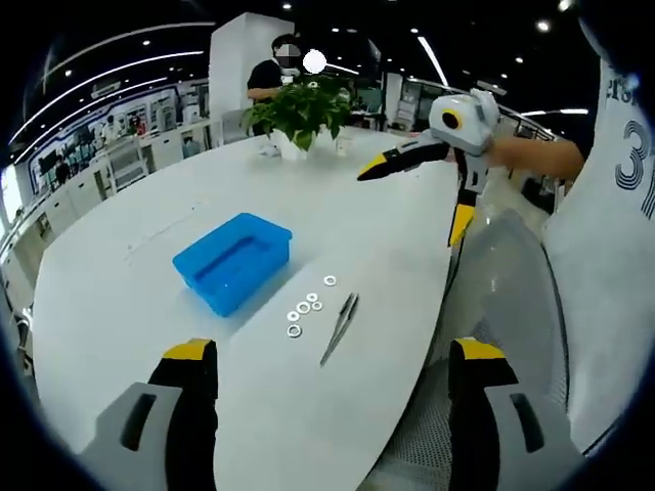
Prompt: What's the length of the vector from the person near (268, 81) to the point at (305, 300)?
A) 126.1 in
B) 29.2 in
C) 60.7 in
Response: C

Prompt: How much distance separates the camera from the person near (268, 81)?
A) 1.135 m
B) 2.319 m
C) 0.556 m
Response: A

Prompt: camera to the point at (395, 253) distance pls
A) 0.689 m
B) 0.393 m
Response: B

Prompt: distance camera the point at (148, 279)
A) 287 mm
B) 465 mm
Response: A

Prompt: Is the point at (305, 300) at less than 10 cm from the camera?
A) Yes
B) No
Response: B

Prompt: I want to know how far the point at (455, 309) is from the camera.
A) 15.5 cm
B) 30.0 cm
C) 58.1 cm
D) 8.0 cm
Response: B

